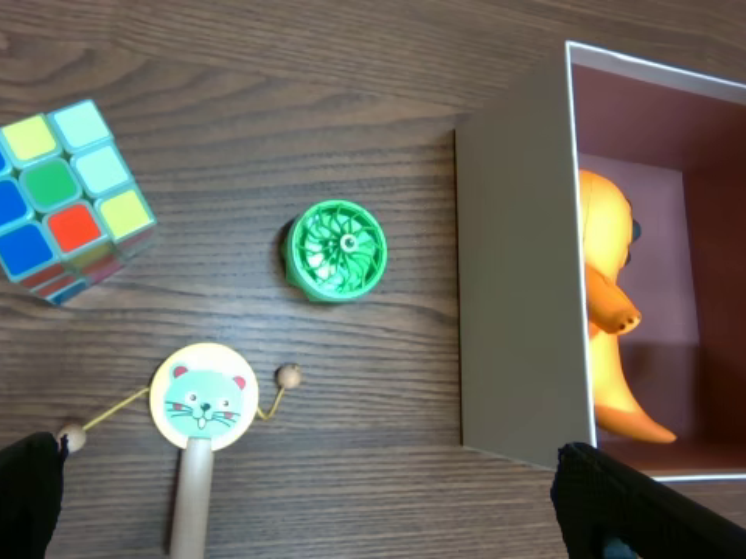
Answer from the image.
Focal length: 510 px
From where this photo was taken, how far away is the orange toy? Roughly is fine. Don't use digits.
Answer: Twenty-five centimetres
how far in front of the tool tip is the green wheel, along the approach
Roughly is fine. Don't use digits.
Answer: Sixteen centimetres
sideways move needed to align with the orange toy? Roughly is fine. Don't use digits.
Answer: Right fifteen centimetres
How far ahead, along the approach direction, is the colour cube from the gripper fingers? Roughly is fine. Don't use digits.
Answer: Eleven centimetres
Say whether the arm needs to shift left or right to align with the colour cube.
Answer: Left
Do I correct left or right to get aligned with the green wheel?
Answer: Right
